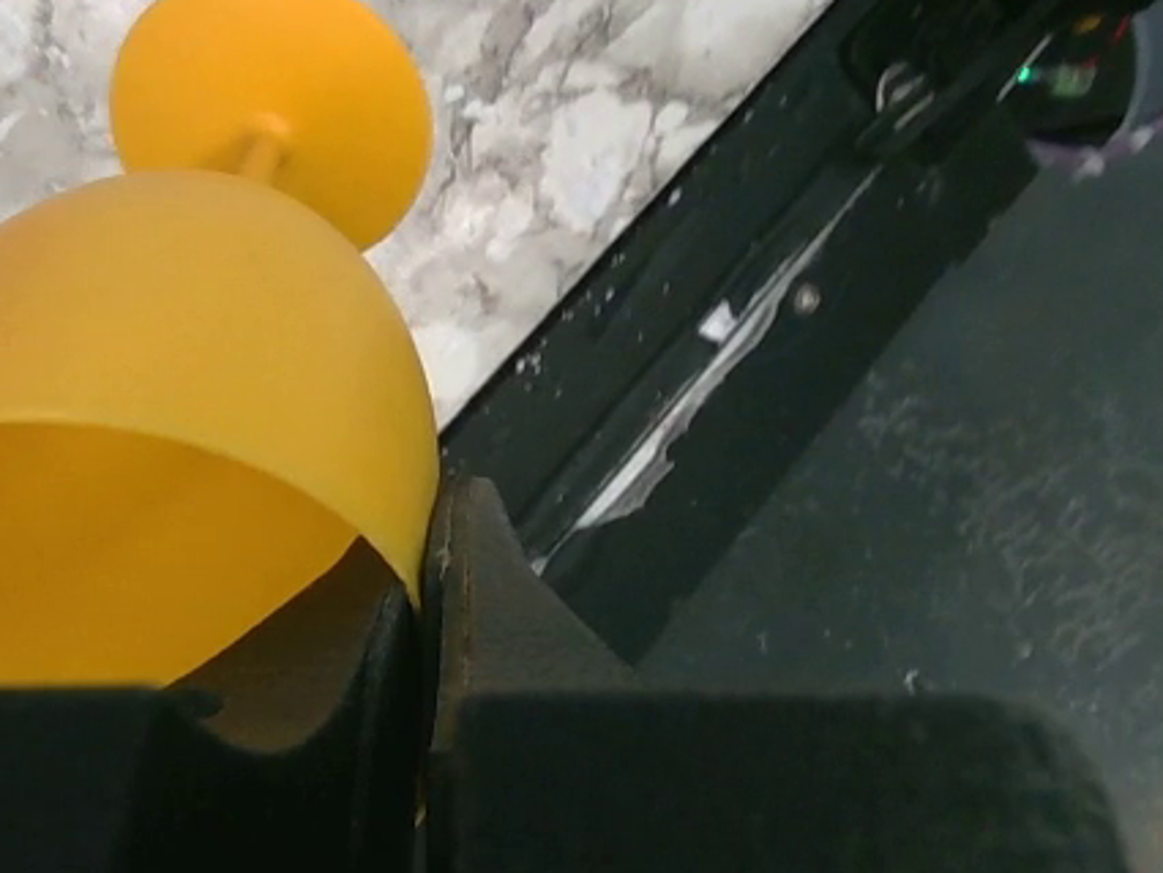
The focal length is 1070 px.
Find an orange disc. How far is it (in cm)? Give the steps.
Pixel: (257, 72)
Edges: (126, 41), (429, 144)
Apparent size = √((429 - 126)² + (144 - 41)²) = 320 px
Real size ≈ 7.0 cm
Distance from the camera = focal length · real size / apparent size = 1070 · 7.0 / 320 = 23.4 cm
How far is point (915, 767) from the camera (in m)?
0.03
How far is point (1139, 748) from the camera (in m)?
0.55
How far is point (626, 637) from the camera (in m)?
0.43
